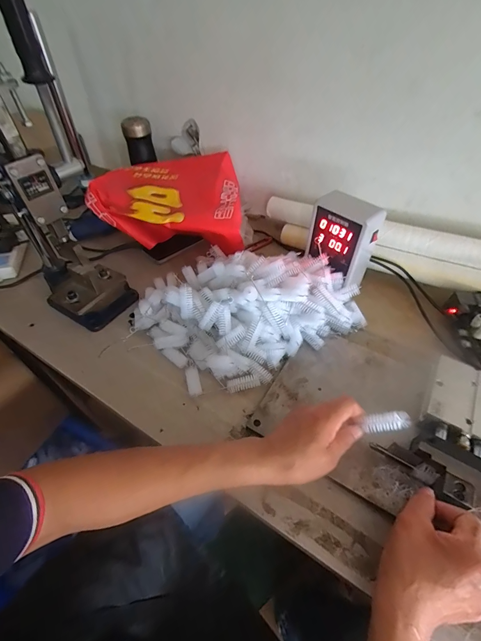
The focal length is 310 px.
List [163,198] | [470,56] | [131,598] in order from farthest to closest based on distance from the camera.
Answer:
[163,198]
[470,56]
[131,598]

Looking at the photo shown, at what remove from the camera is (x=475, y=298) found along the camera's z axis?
53.5 centimetres

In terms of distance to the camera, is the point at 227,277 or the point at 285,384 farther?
the point at 227,277

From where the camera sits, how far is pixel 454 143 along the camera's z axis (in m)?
0.53

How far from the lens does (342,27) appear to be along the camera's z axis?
19.50 inches

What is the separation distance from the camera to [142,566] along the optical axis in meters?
0.44

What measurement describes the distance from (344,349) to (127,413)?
368mm

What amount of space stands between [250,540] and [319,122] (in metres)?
0.77

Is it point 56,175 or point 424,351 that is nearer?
point 56,175

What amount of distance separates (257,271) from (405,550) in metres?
0.40

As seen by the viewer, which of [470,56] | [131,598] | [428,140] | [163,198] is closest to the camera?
[131,598]

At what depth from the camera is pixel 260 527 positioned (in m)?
0.49

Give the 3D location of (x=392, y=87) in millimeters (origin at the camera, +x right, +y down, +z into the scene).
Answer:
(263, -402, 527)

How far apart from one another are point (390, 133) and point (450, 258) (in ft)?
0.85

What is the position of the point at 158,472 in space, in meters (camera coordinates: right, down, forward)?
(-0.090, 0.165, 0.332)

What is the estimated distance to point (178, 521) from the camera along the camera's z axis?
48.3 centimetres

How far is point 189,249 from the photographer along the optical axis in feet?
2.44

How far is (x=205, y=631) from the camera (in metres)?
0.42

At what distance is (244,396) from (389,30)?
624mm

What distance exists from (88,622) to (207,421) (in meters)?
0.27

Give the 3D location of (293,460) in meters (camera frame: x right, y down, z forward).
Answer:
(0.059, 0.156, 0.342)

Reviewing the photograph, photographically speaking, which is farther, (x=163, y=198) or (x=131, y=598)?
(x=163, y=198)

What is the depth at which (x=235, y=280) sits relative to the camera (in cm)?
52.8
